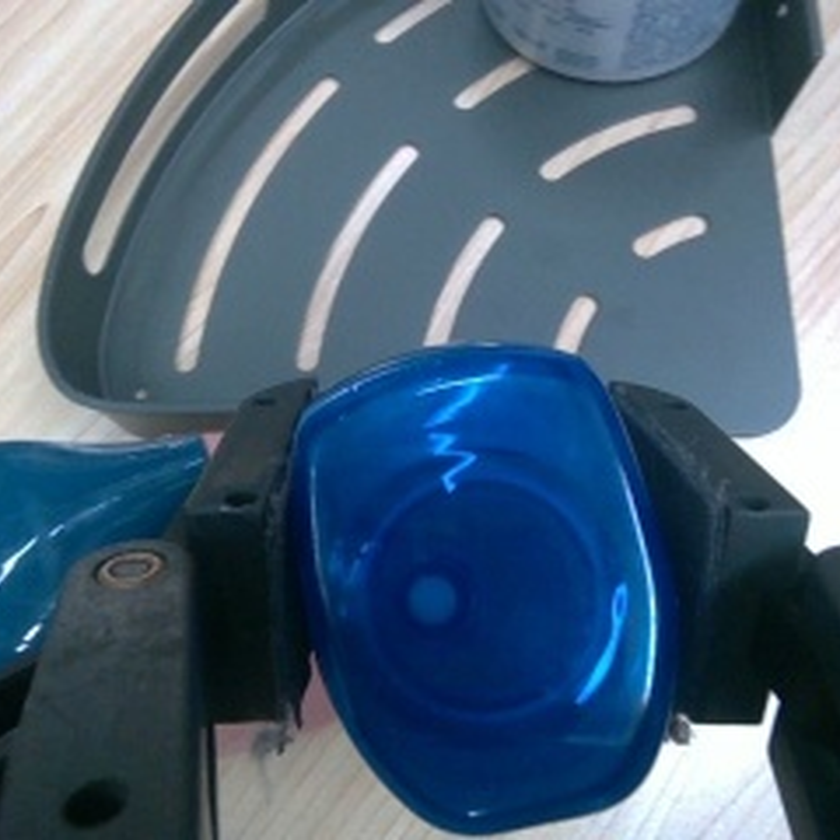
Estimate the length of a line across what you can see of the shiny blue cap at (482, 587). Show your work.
True size: about 3.7 cm
Edges: (314, 630), (657, 544)
Size in pixels = sqrt((657 - 314)^2 + (630 - 544)^2) = 354 px
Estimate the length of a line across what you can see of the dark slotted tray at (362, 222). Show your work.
True size: about 22.2 cm
Edges: (73, 208), (779, 217)
Size in pixels = sqrt((779 - 73)^2 + (217 - 208)^2) = 706 px
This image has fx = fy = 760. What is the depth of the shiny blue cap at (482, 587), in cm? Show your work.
Depth = focal length * true size / size in pixels = 760 * 3.7 / 354 = 7.9 cm
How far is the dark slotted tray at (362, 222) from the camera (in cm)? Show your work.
Depth = focal length * true size / size in pixels = 760 * 22.2 / 706 = 23.9 cm
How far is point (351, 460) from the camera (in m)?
0.09
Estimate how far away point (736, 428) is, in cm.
22.9
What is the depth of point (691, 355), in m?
0.24
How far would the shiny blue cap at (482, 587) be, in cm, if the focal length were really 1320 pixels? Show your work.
Depth = focal length * true size / size in pixels = 1320 * 3.7 / 354 = 13.8 cm
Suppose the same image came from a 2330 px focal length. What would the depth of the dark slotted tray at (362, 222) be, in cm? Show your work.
Depth = focal length * true size / size in pixels = 2330 * 22.2 / 706 = 73.3 cm
